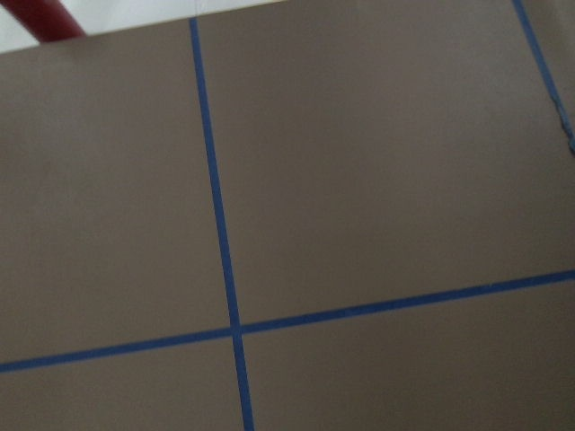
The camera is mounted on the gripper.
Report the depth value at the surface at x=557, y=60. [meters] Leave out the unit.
0.416
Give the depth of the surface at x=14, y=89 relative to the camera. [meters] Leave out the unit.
0.419
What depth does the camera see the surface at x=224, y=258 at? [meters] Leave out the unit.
0.399
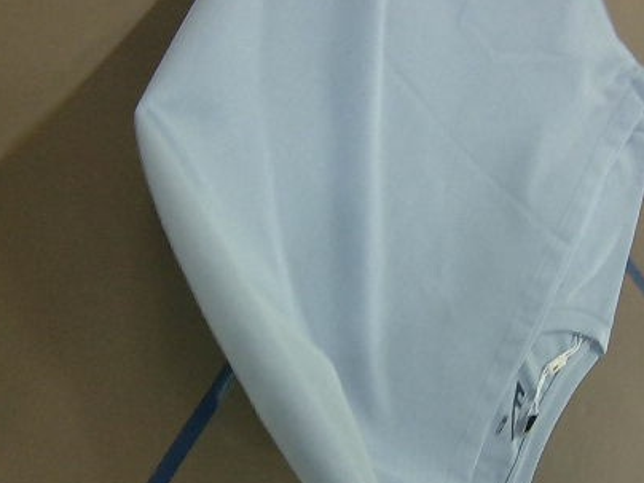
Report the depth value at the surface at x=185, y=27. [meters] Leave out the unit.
0.361
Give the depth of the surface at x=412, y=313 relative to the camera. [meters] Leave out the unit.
0.443
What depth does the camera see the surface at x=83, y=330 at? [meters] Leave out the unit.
0.339
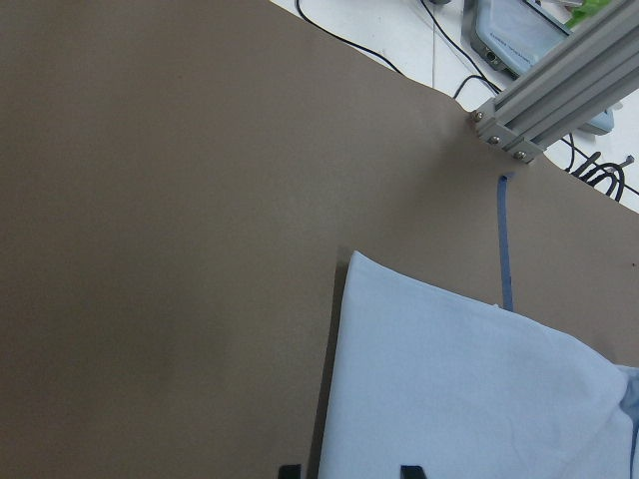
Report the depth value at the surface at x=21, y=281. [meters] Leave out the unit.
0.207
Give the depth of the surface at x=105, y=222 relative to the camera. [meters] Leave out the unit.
0.236
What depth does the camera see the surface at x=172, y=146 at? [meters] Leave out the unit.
0.272
